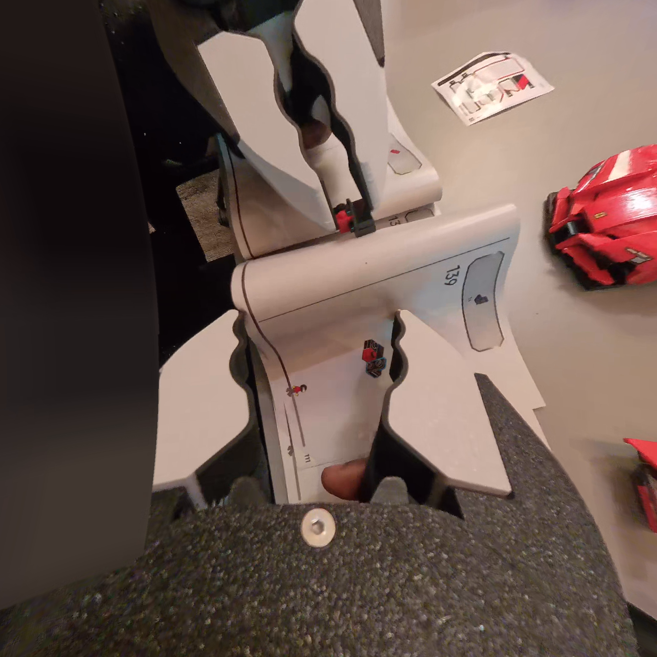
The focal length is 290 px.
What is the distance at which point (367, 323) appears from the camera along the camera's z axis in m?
0.149

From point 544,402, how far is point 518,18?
0.993 feet

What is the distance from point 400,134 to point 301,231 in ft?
0.348

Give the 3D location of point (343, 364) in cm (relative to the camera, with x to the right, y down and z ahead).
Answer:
(0.8, 2.0, 15.9)

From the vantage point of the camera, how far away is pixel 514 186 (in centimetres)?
18.3

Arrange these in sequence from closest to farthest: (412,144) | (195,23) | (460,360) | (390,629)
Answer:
1. (390,629)
2. (460,360)
3. (195,23)
4. (412,144)

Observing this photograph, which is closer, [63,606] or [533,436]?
[63,606]

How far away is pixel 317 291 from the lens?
0.128 meters

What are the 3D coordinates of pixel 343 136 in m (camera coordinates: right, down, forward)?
(0.007, -0.087, 0.130)

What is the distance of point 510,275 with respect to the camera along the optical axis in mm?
165

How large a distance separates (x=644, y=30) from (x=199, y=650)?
39.5cm

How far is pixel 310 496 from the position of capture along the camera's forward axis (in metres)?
0.141

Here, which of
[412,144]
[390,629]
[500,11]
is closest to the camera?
[390,629]

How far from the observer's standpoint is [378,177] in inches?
5.14

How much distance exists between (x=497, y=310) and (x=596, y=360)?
0.165ft

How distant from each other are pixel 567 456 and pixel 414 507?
12.6 cm

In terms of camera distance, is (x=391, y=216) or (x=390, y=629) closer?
(x=390, y=629)

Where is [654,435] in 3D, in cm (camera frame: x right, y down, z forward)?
(14.7, 4.8, 13.1)

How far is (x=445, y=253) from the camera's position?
0.432ft

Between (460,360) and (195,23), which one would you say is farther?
(195,23)

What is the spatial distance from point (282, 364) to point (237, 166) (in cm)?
16.3

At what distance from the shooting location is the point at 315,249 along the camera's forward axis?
5.22 inches

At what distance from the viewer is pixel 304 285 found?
127mm
